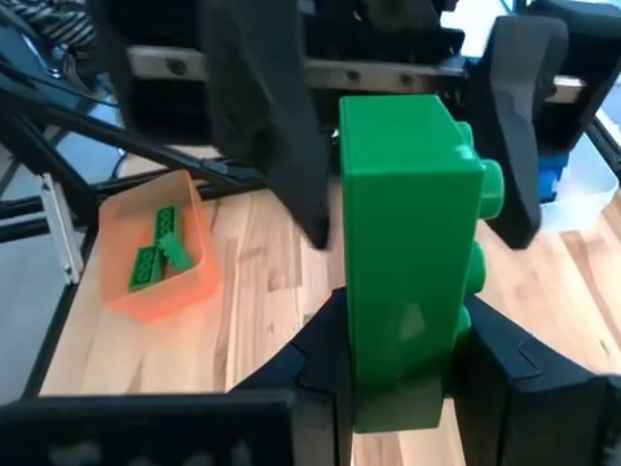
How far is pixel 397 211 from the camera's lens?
0.203 ft

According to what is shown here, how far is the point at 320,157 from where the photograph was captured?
0.129m

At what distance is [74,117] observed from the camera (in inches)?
21.46

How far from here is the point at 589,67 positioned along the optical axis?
6.33 inches

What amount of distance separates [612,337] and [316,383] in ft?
1.463

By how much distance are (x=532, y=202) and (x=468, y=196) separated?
0.270 feet

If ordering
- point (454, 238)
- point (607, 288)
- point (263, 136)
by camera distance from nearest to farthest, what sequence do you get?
1. point (454, 238)
2. point (263, 136)
3. point (607, 288)

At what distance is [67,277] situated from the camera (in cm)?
61.5

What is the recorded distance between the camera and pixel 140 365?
1.653 feet

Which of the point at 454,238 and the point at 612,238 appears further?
the point at 612,238

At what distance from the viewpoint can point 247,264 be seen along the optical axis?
1.827 ft

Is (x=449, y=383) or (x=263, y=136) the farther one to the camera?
(x=263, y=136)

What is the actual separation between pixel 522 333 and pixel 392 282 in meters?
0.027

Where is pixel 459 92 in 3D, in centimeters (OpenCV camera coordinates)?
(6.0, -5.7, 16.3)

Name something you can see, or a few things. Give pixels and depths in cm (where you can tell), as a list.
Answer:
- green block (406, 233): 6.4 cm
- clear tray (597, 185)

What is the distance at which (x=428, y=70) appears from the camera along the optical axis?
0.515ft

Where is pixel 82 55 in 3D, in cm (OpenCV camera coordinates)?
(-80.0, -62.8, 156.4)

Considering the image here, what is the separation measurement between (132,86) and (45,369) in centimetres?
50.6
